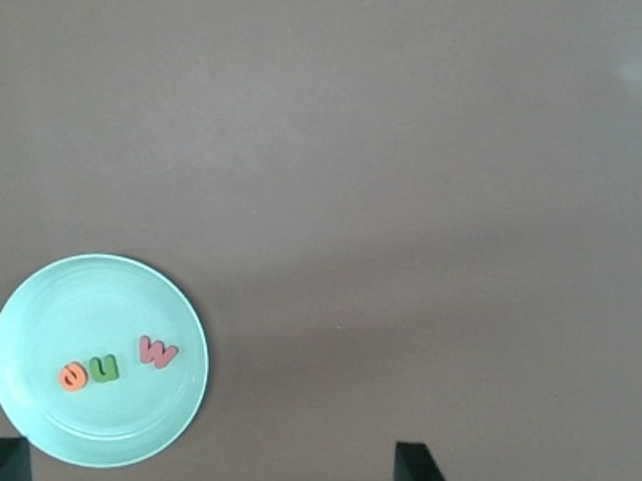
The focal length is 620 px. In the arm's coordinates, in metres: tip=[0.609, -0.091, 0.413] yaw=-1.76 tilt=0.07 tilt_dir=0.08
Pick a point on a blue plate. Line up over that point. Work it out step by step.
Blue plate: pixel (97, 354)
Spot straight below the gripper: (252, 273)
Error right in the image ~ -0.147 m
Error up in the image ~ -0.075 m
Image right, in the arm's axes = (cos(yaw), sin(yaw)) = (cos(-1.76), sin(-1.76)) = (-0.188, -0.982)
Image up, in the arm's axes = (-sin(yaw), cos(yaw)) = (0.982, -0.188)
Move = error right * image right + error up * image up = -0.147 * (-0.188, -0.982) + (-0.075) * (0.982, -0.188) = (-0.046, 0.158) m
Goal = tip + move = (0.609, -0.091) + (-0.046, 0.158) = (0.563, 0.067) m
Length of the move = sqrt((-0.046)**2 + 0.158**2) = 0.165 m
Already lined up (within 0.02 m)? 0.165 >= 0.02, so no
